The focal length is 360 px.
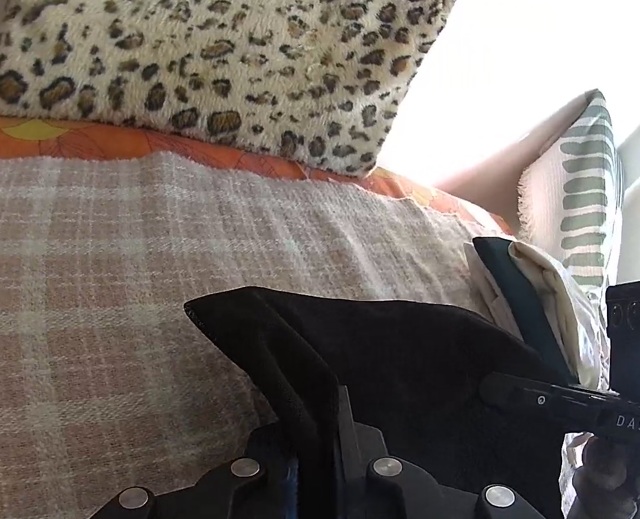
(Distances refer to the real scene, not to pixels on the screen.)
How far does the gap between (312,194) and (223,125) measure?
86mm

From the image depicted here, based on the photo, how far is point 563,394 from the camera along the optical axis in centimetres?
15.1

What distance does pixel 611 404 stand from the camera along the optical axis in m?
0.133

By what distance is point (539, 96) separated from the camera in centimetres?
56.6

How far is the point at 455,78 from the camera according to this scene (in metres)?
0.471

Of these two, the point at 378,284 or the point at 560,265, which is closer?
the point at 378,284

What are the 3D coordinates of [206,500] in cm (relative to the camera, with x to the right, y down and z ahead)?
(-2.5, 5.2, 6.4)

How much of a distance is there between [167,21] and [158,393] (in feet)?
0.757

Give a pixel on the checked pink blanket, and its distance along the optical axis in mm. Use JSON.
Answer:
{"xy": [28, 289], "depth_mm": 113}

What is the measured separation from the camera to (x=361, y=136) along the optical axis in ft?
1.067

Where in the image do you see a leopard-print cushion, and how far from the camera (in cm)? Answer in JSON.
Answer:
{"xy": [229, 30], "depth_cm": 22.1}

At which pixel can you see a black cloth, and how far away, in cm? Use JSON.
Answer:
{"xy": [399, 360], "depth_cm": 16.5}

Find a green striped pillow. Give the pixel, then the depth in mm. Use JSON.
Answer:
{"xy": [581, 189], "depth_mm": 640}

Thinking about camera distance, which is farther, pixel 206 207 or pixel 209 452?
pixel 206 207

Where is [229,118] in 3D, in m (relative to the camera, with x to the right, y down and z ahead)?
(-0.066, -0.105, 0.249)

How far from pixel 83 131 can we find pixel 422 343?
242mm

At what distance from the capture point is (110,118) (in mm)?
202

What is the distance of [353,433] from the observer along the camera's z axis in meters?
0.093

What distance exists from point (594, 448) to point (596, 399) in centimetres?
6.2

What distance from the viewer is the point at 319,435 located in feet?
0.323
